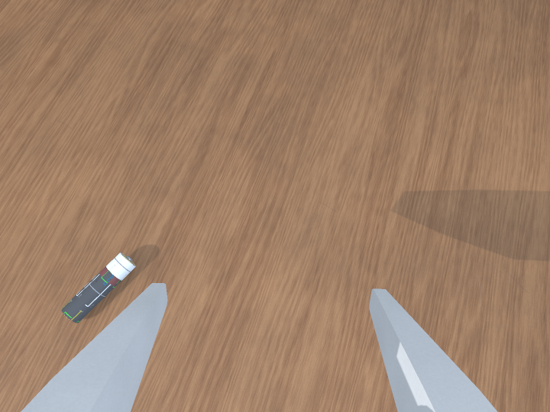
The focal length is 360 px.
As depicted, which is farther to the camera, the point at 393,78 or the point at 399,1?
the point at 399,1

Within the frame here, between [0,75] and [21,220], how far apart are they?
146mm

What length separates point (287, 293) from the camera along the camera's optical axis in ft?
0.81

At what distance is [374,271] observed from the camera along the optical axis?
0.821 ft

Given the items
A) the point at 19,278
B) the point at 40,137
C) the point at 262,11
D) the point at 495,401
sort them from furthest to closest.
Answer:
the point at 262,11
the point at 40,137
the point at 19,278
the point at 495,401

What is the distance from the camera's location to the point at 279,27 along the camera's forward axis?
33.5 centimetres

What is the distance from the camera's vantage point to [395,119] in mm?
296

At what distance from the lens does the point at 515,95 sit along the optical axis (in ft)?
0.99

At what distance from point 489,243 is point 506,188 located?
0.05 meters

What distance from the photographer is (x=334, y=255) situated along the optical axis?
0.26 meters

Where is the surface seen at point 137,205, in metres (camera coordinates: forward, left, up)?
(0.272, 0.103, 0.000)

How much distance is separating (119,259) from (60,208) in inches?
2.86

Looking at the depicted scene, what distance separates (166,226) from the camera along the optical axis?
266 mm

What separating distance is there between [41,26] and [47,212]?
19.5cm

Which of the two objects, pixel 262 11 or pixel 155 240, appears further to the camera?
pixel 262 11

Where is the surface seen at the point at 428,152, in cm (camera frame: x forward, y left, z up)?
(28.4, -12.1, 4.2)

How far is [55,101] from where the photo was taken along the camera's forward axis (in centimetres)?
31.0
